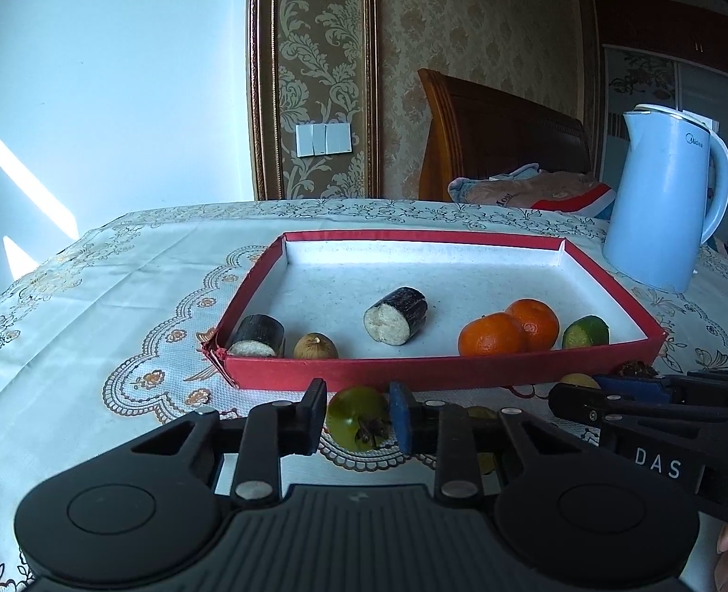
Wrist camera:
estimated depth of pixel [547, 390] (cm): 19.7
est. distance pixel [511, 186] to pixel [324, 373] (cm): 110.4
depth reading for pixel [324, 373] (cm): 18.7
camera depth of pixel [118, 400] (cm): 18.3
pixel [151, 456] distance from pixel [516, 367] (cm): 18.6
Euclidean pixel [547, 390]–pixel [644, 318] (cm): 11.8
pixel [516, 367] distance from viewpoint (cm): 18.8
